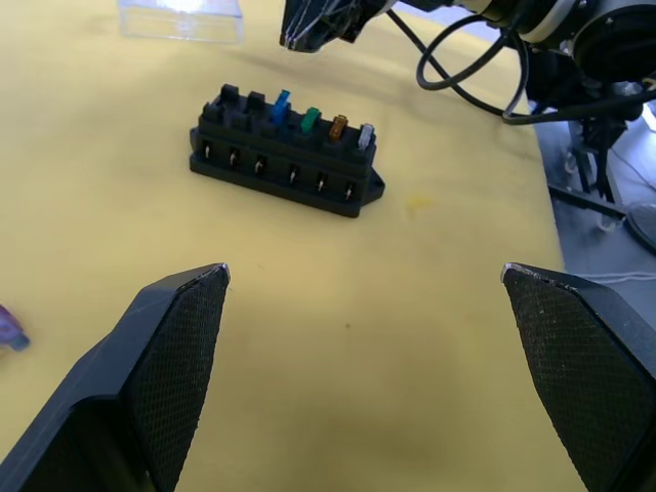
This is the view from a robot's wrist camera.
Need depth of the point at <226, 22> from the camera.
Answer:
340mm
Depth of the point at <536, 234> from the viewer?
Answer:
244mm
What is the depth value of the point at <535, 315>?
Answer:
88mm
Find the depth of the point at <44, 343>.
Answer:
142mm
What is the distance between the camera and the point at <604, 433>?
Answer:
66mm
